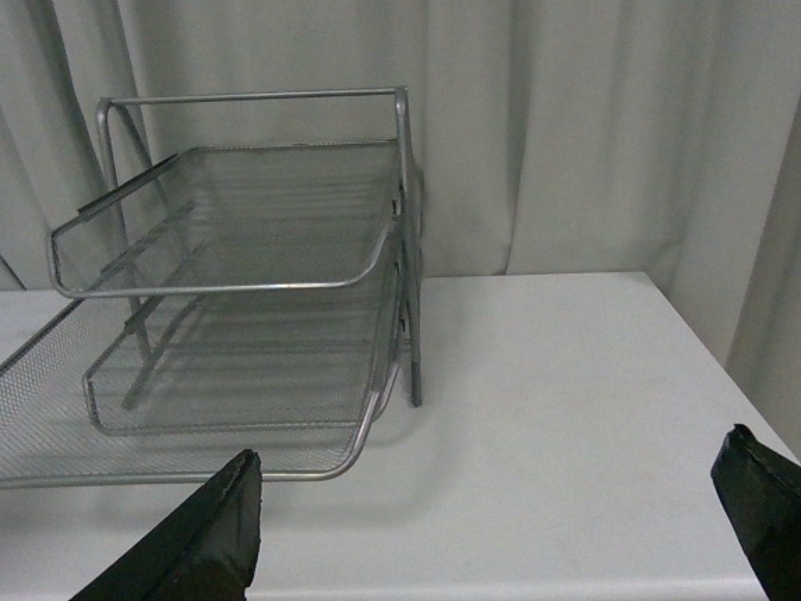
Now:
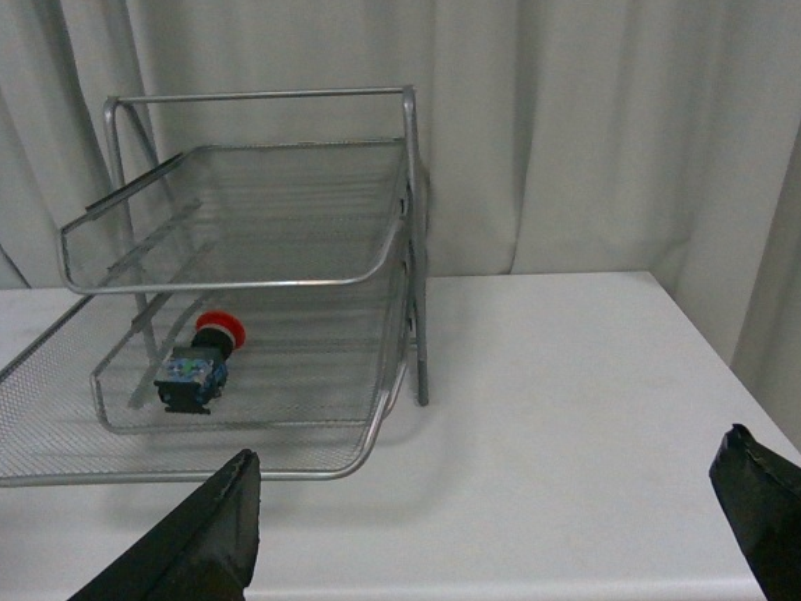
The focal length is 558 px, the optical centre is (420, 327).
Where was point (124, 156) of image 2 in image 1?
[118, 158]
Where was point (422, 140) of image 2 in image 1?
[416, 141]
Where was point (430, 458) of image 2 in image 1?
[423, 459]
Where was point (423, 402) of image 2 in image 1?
[416, 403]
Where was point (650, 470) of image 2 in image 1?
[643, 470]
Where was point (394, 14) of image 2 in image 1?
[387, 16]
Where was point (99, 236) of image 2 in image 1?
[92, 238]
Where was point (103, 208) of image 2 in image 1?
[96, 210]
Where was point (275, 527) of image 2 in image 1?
[267, 529]
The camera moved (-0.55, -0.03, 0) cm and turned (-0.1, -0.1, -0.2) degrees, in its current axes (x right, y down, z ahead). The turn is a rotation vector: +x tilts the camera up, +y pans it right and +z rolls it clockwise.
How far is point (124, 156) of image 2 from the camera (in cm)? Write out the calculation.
Same point in image 1: (118, 158)
Lens distortion: small
Corrected for the turn = (118, 158) rotated by (0.1, 0.1, 0.2) degrees = (120, 156)
Parallax in x = 120 − 124 = -4 px, too small to triangulate
Estimated depth ≈ 60.9 cm
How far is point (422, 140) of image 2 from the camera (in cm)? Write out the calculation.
Same point in image 1: (416, 141)
Lens distortion: small
Corrected for the turn = (416, 141) rotated by (0.1, 0.1, 0.2) degrees = (418, 140)
Parallax in x = 418 − 422 = -4 px, too small to triangulate
Estimated depth ≈ 65.4 cm
